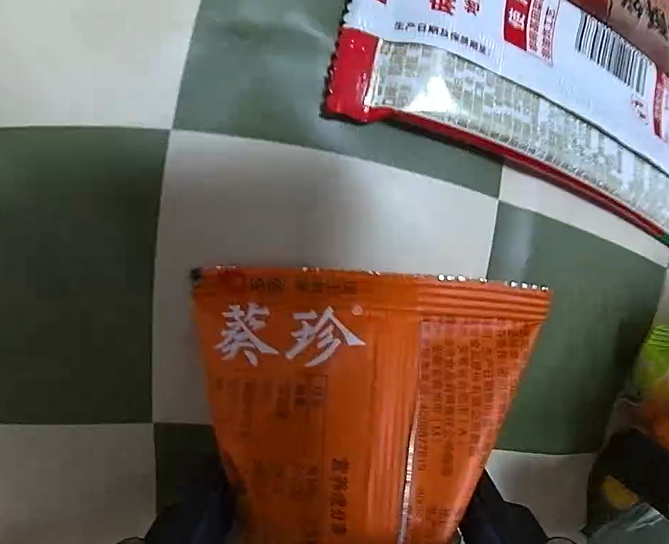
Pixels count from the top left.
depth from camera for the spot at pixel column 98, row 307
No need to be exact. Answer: 10cm
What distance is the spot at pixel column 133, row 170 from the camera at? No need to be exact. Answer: 10cm
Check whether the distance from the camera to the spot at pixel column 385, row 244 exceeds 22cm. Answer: no
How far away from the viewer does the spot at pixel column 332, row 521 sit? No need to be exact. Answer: 8cm
